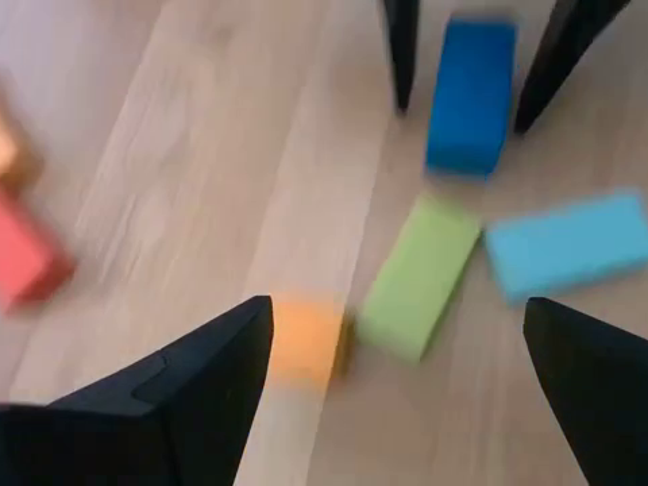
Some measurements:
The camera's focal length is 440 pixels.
**Question:** With image x growing to the right, if the target is the small light-blue block at (x=560, y=249) and the gripper is at the red block at (x=23, y=265), is the error (target x minus gripper x) negative or positive? Answer in JSON.
**Answer:** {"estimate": "positive"}

**Question:** If someone named the wrong side of the small light-blue block at (x=560, y=249) for the red block at (x=23, y=265) from the camera's view, which side would a correction say: right or left? Answer in JSON.
**Answer:** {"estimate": "left"}

